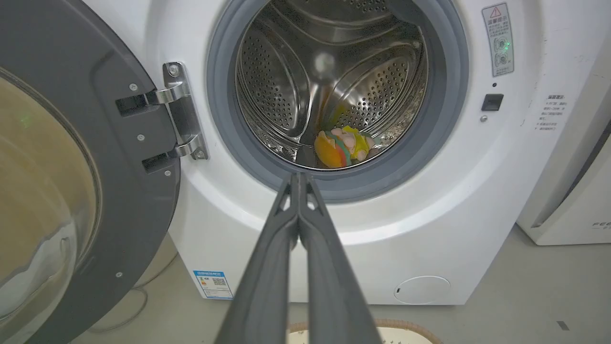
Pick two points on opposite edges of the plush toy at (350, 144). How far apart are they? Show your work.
Physical size ≈ 16.7 cm
Endpoints: (316, 152), (373, 140)
Size in the image = √((373 − 316)² + (152 − 140)²) = 58 px
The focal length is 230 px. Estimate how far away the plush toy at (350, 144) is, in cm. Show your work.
Distance = focal length × physical size ÷ size in the image = 230 × 16.7 ÷ 58 = 66.2 cm
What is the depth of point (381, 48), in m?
0.633
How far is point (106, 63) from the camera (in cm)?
23.0
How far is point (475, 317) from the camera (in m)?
0.515
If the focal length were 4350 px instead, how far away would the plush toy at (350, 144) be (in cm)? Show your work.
Distance = focal length × physical size ÷ size in the image = 4350 × 16.7 ÷ 58 = 1252.5 cm
